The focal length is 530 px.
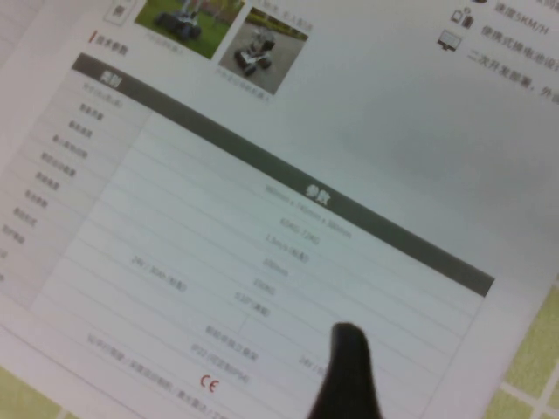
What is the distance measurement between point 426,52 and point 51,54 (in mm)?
153

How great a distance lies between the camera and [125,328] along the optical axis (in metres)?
0.202

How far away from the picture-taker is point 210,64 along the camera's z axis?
0.214 m

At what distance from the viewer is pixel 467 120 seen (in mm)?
201

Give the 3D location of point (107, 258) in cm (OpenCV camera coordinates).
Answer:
(-6.6, 1.5, 20.7)

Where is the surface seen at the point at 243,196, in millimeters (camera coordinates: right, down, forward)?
(-13, -10, 205)

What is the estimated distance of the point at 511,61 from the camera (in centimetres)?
20.3

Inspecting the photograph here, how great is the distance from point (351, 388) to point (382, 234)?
0.116 metres

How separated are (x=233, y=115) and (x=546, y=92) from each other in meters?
0.119

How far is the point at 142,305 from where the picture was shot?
203mm

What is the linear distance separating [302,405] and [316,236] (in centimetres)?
6.2

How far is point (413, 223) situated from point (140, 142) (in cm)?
11.1

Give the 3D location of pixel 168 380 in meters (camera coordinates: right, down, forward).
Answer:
(-0.041, 0.059, 0.198)

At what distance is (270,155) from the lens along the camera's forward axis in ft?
0.675

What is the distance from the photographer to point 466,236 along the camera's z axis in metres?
0.195

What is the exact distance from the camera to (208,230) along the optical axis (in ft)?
0.669

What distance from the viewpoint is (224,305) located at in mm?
199

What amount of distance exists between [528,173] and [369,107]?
0.063 meters
